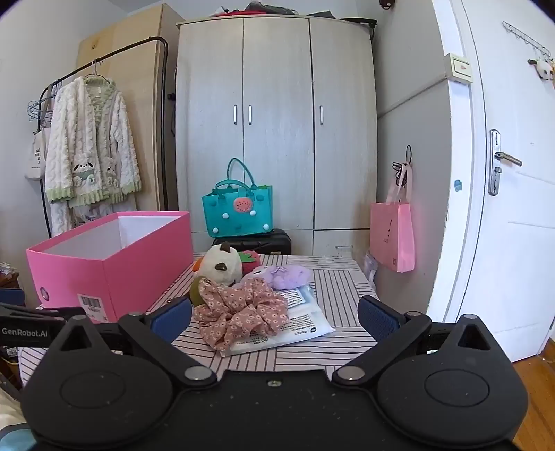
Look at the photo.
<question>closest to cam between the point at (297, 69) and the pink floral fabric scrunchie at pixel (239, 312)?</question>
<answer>That's the pink floral fabric scrunchie at pixel (239, 312).</answer>
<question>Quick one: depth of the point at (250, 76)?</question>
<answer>Looks like 111.3 centimeters.</answer>
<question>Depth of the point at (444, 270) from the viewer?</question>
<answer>73.0 centimeters or so.</answer>
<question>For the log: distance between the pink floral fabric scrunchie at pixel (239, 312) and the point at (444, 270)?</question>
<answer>It comes to 75.3 centimeters.</answer>
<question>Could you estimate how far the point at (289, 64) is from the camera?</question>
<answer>It's roughly 109.7 centimeters from the lens.</answer>
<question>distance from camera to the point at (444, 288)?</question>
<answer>That's 74.4 centimeters.</answer>
